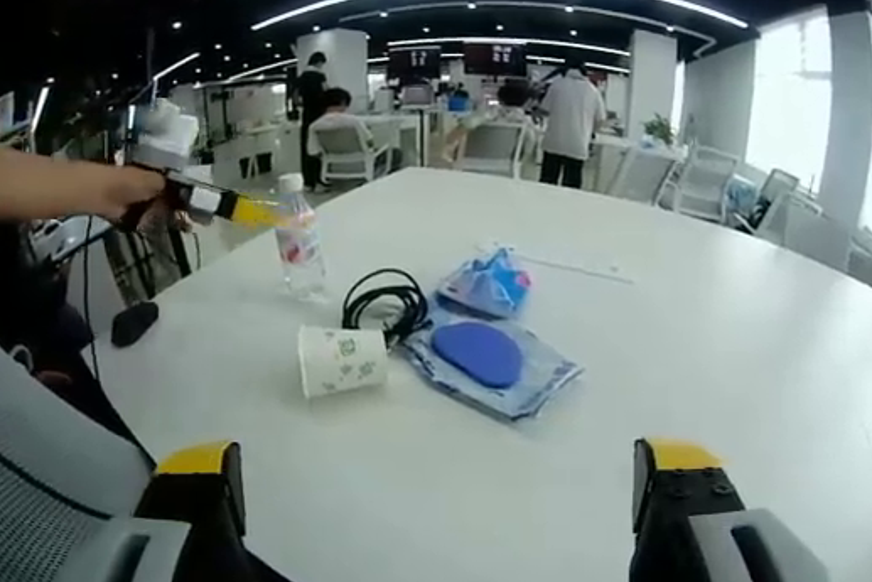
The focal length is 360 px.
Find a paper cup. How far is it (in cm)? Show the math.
Position in the image: (344, 360)
Opposite edges: (343, 329), (343, 390)
Size in the image = 390 - 329 = 61 px
Actual size ≈ 5.9 cm
Distance = focal length * actual size / size in the image = 360 * 5.9 / 61 = 34.8 cm
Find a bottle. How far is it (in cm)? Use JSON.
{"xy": [299, 237], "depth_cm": 43.7}
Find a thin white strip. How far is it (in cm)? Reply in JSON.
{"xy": [449, 39], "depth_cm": 516.5}
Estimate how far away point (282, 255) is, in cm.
45.2
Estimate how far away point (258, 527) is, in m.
0.209
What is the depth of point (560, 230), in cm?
73.5
